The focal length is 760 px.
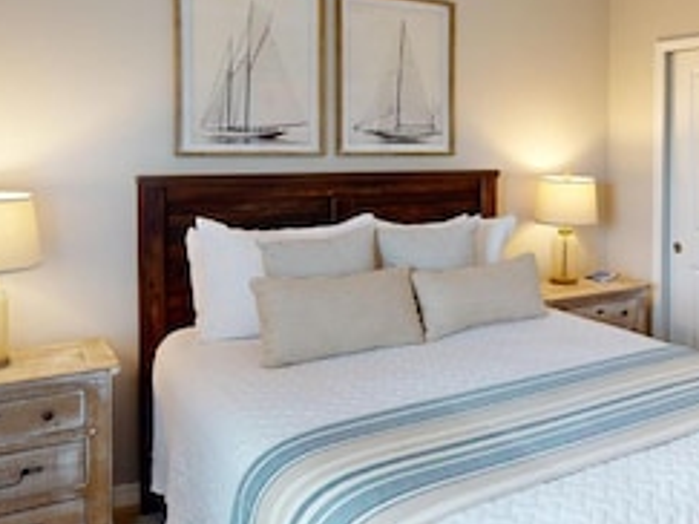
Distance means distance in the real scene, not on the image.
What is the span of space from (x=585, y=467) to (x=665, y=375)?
2.40ft

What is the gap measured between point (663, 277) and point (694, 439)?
2.33 meters

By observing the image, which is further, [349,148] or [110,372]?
[349,148]

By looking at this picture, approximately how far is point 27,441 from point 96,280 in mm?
665

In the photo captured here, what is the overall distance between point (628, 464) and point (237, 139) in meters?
2.16

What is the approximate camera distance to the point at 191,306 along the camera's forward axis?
3.23 metres

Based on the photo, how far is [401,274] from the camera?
2.88 m

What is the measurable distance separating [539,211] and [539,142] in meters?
0.41

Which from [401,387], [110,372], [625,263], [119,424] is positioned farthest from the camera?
[625,263]

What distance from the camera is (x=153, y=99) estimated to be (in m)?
3.14

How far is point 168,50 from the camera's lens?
123 inches

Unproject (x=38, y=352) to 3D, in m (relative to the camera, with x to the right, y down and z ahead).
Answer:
(-1.04, 0.29, 2.94)

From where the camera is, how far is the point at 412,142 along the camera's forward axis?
3.65 metres

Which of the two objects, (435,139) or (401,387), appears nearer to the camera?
(401,387)

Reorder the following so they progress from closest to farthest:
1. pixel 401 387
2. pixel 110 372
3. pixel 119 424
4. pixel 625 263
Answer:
pixel 401 387 → pixel 110 372 → pixel 119 424 → pixel 625 263

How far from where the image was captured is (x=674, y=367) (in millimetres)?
2341

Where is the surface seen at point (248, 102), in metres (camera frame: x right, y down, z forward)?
(-0.40, -0.68, 3.28)

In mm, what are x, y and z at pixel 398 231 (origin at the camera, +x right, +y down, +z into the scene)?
(217, -130, 3160)

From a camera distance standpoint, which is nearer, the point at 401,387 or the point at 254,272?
the point at 401,387

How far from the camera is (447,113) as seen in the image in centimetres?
371

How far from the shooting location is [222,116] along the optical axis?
3249 mm

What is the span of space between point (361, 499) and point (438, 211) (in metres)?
2.22

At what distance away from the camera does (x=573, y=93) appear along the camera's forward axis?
4.04 m
